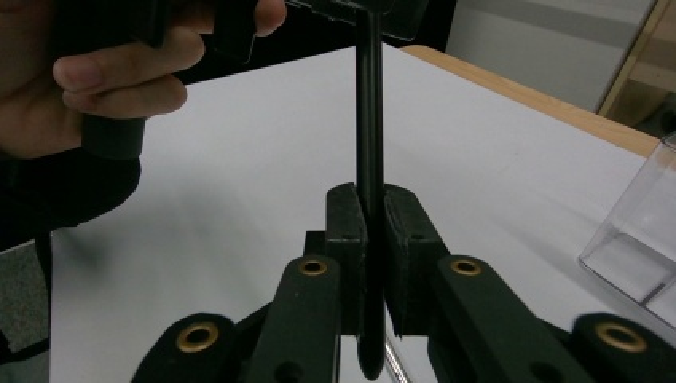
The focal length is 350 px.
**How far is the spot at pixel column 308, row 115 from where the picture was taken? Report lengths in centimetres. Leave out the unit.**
41

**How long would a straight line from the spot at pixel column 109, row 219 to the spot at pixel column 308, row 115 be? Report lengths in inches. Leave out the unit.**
9

